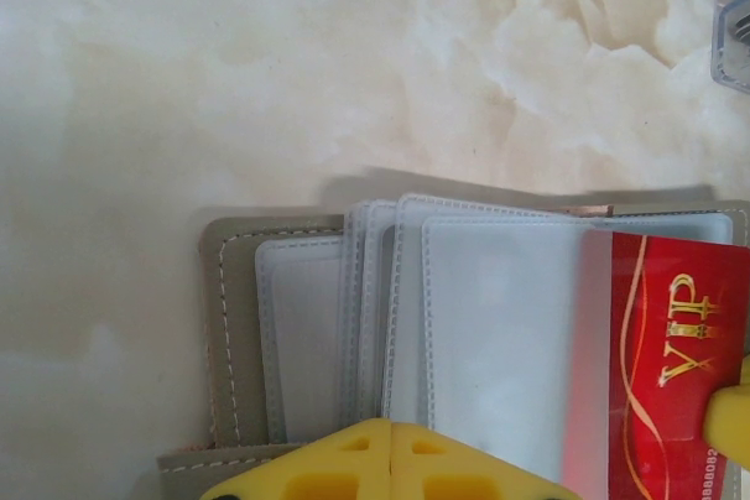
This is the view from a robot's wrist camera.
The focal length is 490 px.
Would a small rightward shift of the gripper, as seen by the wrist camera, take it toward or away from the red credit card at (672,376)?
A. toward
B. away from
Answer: A.
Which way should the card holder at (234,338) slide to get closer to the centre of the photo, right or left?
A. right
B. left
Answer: A.
